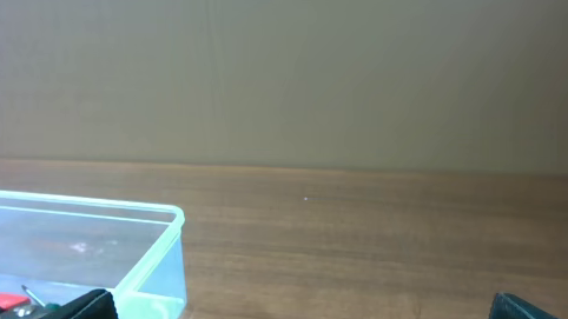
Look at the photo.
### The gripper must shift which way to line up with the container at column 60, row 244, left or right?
For the container, it's left.

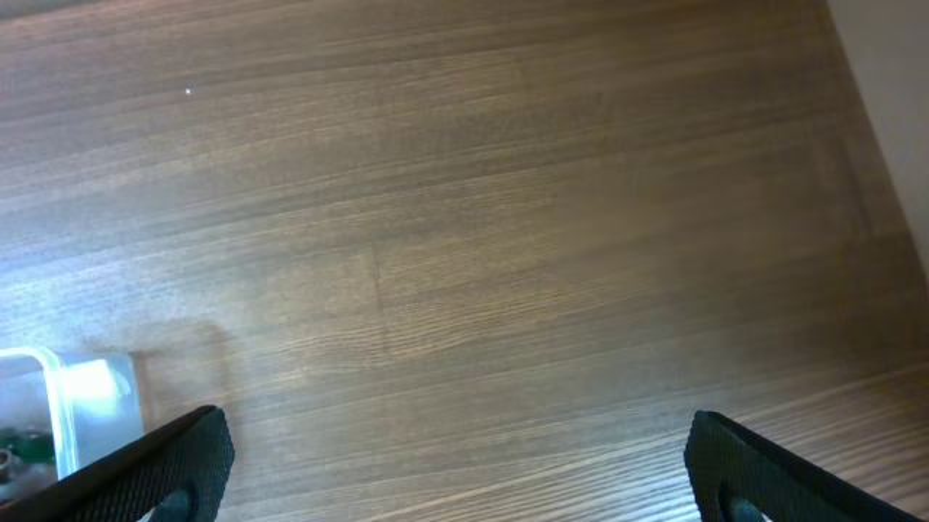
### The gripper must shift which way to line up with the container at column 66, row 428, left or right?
For the container, it's left.

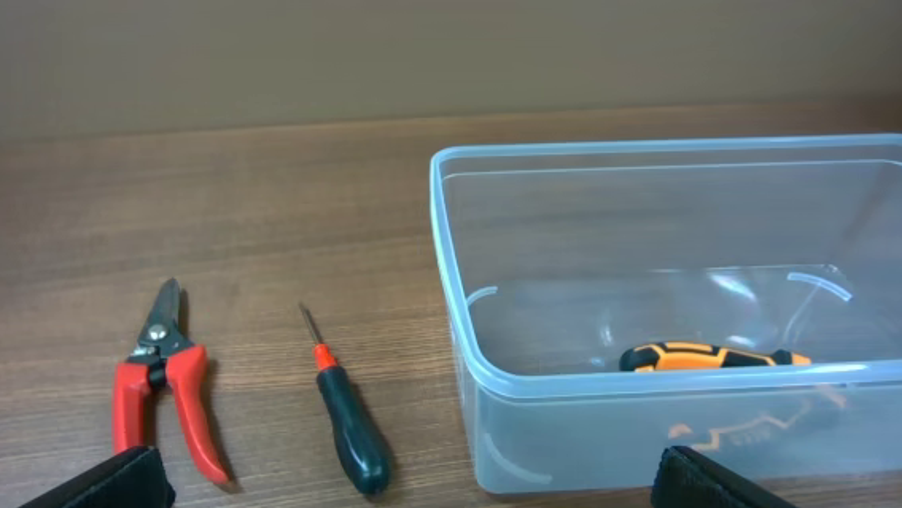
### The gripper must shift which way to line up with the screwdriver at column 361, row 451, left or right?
For the screwdriver at column 361, row 451, it's left.

